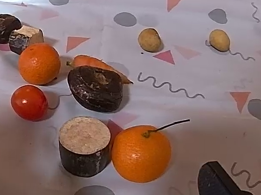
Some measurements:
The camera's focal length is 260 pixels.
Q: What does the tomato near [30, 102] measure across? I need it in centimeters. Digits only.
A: 3.0
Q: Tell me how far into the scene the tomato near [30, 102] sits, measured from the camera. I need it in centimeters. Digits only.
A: 19.9
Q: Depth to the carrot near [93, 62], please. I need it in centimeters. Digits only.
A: 24.5
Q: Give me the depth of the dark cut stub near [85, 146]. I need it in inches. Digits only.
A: 6.5
